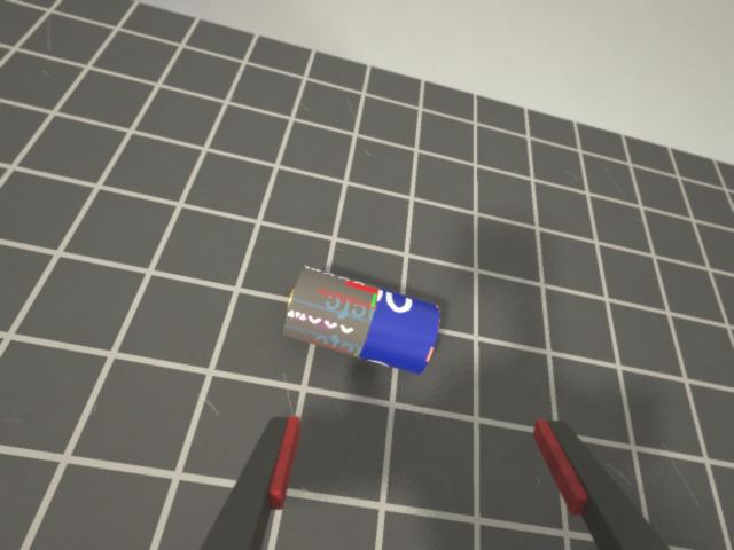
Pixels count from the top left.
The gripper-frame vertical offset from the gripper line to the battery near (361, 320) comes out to 0.4 centimetres up.
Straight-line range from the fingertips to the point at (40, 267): 14.2 centimetres.
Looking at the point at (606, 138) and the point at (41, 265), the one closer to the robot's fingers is the point at (41, 265).
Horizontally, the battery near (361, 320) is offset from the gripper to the left.
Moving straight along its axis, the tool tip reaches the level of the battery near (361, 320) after 4.3 centimetres.
